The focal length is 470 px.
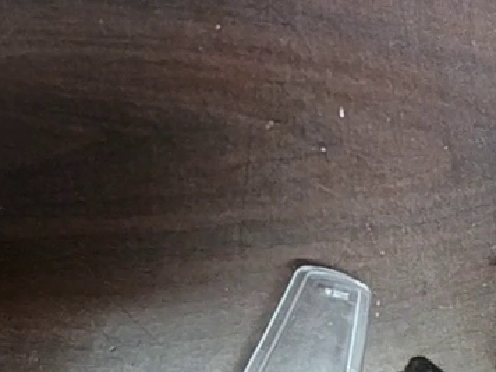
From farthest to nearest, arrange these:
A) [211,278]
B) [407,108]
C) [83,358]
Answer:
[407,108]
[211,278]
[83,358]

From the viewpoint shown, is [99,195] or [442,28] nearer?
[99,195]

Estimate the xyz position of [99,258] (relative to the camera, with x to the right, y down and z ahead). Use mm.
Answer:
(-58, 29, 177)

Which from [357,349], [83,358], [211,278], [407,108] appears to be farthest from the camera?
[407,108]

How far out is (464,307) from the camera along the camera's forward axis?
24.4 centimetres

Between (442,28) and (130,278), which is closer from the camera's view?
(130,278)

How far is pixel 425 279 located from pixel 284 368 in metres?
0.09

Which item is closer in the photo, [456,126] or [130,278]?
[130,278]

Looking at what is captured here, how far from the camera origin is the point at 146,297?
0.598 feet

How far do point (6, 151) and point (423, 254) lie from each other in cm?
20.4

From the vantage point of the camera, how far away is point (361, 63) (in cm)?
23.0

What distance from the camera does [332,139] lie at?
22.0cm

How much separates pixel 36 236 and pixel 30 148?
3.5 centimetres

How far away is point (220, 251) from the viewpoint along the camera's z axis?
0.640 ft

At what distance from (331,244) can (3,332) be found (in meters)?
0.15

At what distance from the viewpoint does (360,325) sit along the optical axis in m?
0.22

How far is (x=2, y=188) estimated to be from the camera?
0.541 ft

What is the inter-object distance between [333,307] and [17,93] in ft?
0.55

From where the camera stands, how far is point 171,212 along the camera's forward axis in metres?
0.19

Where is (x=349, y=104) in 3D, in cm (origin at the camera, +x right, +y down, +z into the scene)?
(5.0, -4.0, 22.5)

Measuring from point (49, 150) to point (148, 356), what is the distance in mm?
92

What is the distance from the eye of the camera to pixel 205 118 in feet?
0.65

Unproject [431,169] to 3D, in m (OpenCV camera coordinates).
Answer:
(0.099, -0.008, 0.241)
